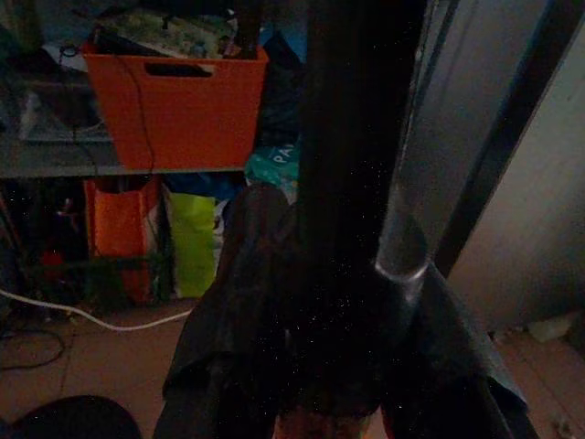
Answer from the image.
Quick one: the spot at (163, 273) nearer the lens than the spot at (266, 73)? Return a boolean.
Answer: False
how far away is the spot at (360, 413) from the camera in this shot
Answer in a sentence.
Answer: In camera coordinates, the spot at (360, 413) has a depth of 7 centimeters.
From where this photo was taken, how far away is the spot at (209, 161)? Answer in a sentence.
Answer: In camera coordinates, the spot at (209, 161) has a depth of 70 centimeters.
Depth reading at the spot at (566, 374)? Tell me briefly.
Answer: The spot at (566, 374) sits 98 centimeters from the camera.
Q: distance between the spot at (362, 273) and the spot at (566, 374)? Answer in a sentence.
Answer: In the real scene, the spot at (362, 273) and the spot at (566, 374) are separated by 123 centimeters, point to point.
